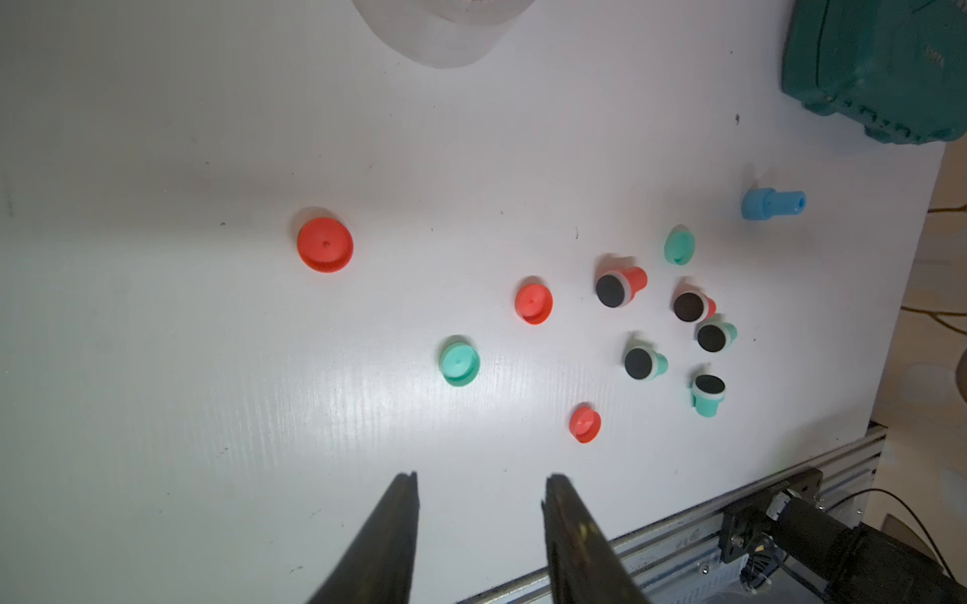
- The green case at pixel (874, 61) is the target. Which way does the red round cap at pixel (324, 235) have to move in the image to reach it, right or left?
A) right
B) left
- A) right
- To reach the red round cap at pixel (324, 235) in this image, which way should the green case at pixel (874, 61) go vertically?
A) up
B) down
- B) down
- Does pushing the gripper 110 mm ahead make its fingertips overshoot the green case at pixel (874, 61)?
A) No
B) Yes
- A) No
- Is 80 mm of forward travel too little to carry the fingertips to the point where they line up with the red round cap at pixel (324, 235)?
A) Yes
B) No
- A) Yes
